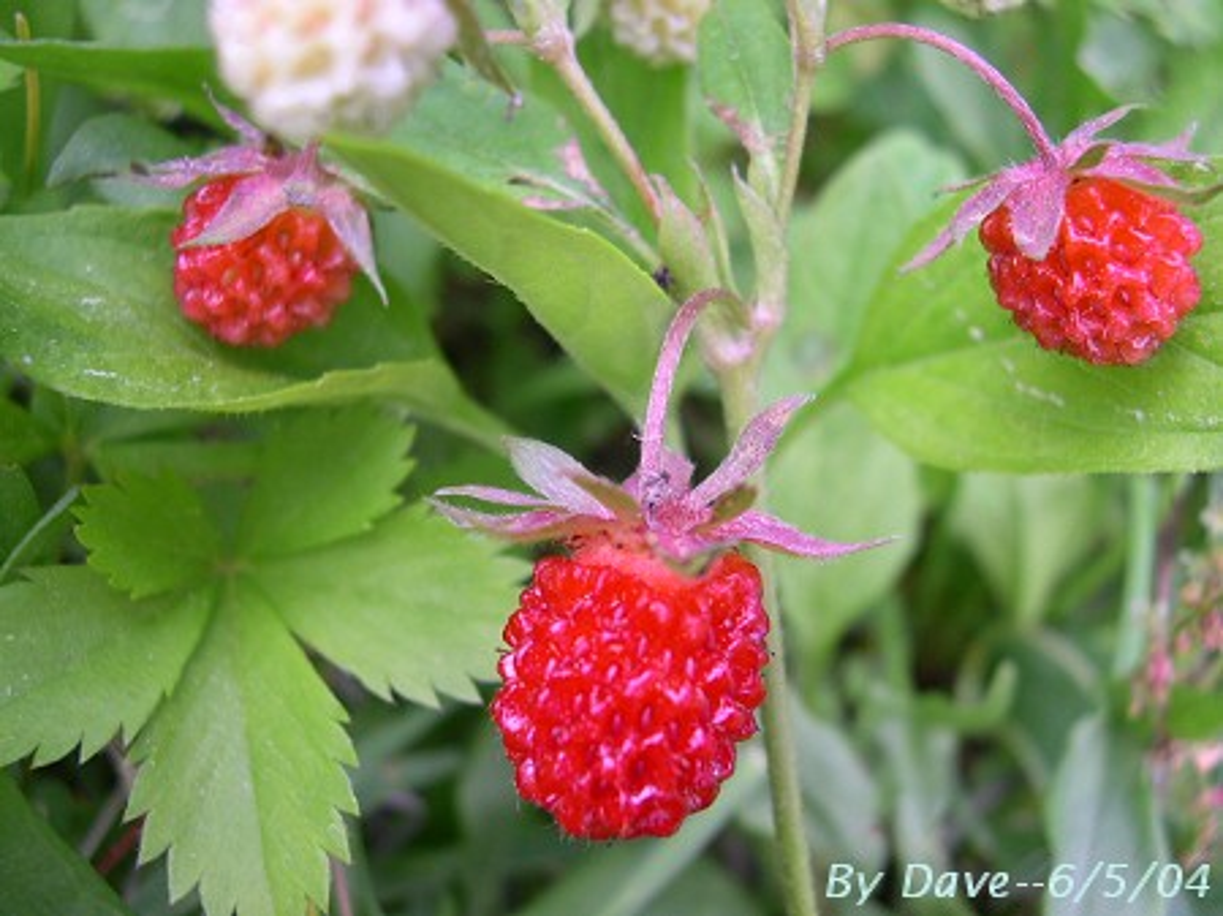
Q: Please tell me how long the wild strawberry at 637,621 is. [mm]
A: Around 24 mm
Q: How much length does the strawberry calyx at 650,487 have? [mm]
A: Around 20 mm
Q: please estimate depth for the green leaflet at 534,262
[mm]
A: Around 104 mm
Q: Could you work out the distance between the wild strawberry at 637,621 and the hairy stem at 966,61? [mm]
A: Around 32 mm
